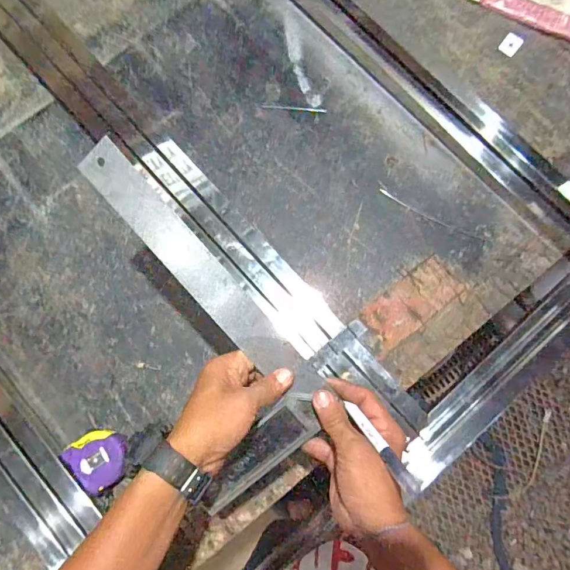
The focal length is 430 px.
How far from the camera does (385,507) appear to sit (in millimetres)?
345

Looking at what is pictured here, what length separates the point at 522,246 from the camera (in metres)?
0.613

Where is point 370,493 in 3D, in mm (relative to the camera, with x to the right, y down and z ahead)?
(72, 177, 347)

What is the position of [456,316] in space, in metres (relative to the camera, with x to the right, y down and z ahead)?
(0.241, 0.045, 0.593)

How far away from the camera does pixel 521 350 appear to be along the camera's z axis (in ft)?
1.771

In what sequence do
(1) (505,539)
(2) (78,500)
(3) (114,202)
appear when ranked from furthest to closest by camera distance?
(1) (505,539) > (2) (78,500) > (3) (114,202)

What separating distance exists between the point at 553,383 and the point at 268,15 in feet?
4.166

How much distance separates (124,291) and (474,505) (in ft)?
3.972

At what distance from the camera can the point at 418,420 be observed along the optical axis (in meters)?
0.545

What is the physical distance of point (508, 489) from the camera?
123.7cm

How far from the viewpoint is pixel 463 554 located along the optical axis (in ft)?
3.926

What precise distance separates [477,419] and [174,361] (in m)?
0.407

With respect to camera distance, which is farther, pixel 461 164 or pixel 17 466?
pixel 461 164

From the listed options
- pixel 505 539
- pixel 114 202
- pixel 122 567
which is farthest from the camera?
pixel 505 539

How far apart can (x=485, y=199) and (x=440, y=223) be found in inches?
3.07

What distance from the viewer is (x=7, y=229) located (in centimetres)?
64.4

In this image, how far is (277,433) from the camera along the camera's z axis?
42.2cm

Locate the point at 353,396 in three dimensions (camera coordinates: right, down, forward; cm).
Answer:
(6.7, 10.8, 40.3)

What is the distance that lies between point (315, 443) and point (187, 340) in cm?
25.7

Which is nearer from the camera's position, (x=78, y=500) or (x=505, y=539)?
(x=78, y=500)

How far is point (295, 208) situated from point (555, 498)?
4.118 feet

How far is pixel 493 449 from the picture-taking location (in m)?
1.265

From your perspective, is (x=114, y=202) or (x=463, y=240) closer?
(x=114, y=202)
